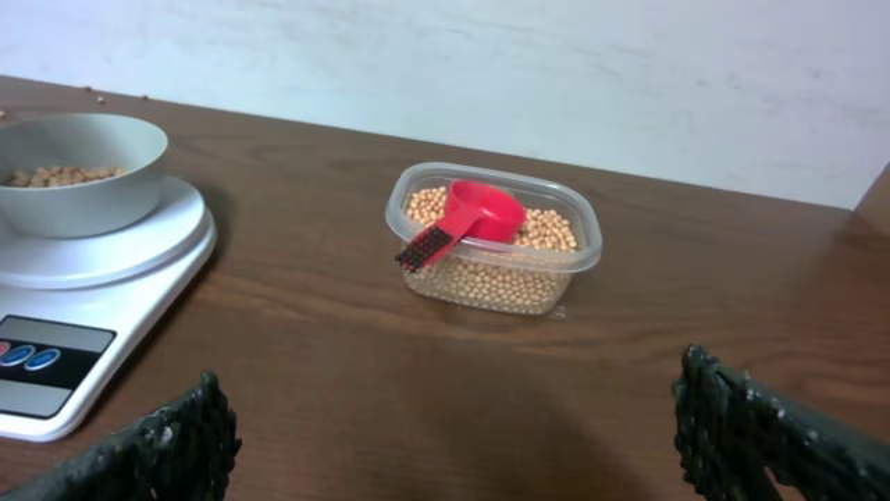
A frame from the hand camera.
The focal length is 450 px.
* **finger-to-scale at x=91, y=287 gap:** 0.297 meters
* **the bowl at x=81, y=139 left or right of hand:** left
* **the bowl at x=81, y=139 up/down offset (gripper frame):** up 0.003 meters
